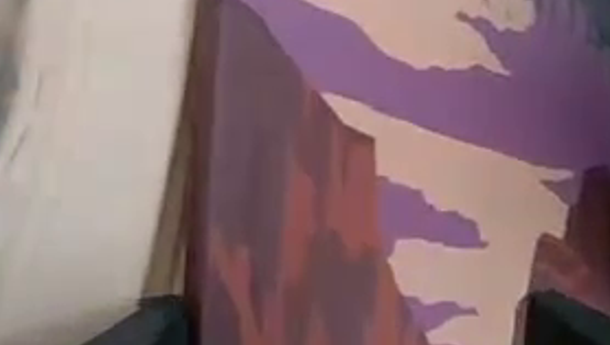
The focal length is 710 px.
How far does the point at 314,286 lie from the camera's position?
11.7 centimetres

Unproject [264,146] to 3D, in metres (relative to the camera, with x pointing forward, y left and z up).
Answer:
(0.113, 0.006, 0.004)

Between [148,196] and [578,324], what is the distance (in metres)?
0.060

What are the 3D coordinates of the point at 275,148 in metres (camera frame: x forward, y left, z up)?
(0.114, 0.005, 0.004)

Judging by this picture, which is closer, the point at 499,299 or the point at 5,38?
the point at 5,38

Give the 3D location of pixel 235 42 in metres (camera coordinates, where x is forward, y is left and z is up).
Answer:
(0.112, 0.011, 0.020)

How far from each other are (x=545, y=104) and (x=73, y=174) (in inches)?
4.98

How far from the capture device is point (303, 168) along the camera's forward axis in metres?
0.118

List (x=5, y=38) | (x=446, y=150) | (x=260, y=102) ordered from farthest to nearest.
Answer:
(x=446, y=150) → (x=260, y=102) → (x=5, y=38)

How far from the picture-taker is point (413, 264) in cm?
13.7

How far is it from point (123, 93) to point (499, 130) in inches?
3.74

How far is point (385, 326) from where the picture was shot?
12.9cm

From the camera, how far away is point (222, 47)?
0.110m

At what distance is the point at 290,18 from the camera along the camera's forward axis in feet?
0.397

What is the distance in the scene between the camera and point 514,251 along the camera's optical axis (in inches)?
6.41

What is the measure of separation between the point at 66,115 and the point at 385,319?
67 millimetres

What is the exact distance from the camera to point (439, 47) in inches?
5.93

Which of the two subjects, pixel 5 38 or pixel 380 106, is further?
pixel 380 106

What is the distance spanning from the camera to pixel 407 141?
0.140 meters

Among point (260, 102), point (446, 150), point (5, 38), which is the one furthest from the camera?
point (446, 150)

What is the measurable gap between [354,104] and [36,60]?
0.058 meters

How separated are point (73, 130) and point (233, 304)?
3.4cm

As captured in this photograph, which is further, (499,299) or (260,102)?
(499,299)
